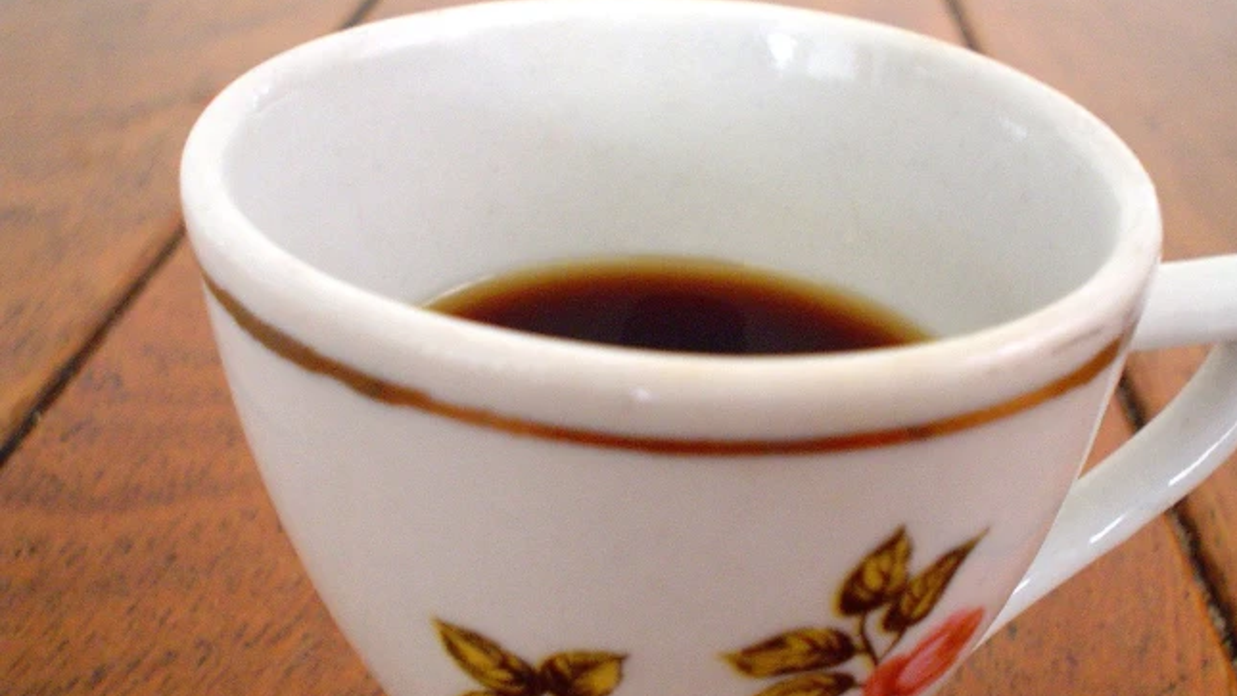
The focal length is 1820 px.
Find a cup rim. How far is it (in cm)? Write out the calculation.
Position in the image: (618, 371)
Opposite edges: (188, 232), (1132, 309)
Span in the image = √((1132 - 188)² + (309 - 232)²) = 947 px
Physical span ≈ 6.0 cm
Distance = focal length · physical span / span in the image = 1820 · 6.0 / 947 = 11.5 cm
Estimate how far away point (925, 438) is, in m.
0.12
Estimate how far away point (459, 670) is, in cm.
13.1
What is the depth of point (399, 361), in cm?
11.4
